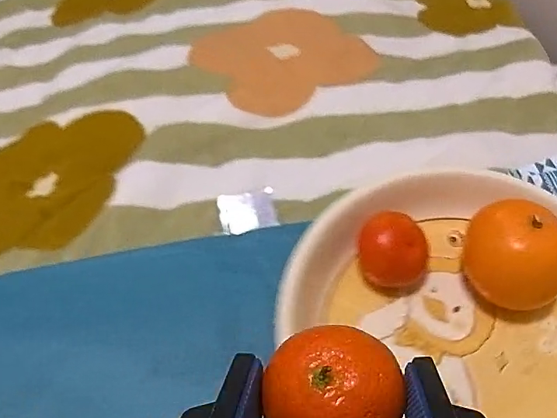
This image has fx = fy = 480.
- Pulling the small red fruit @ (391,238) toward the side edge of the photo it's farthest from: right or left?
- left
- Which way does the small red fruit @ (391,238) travel if it's shoved outward, away from the photo's middle, right or left?
- right
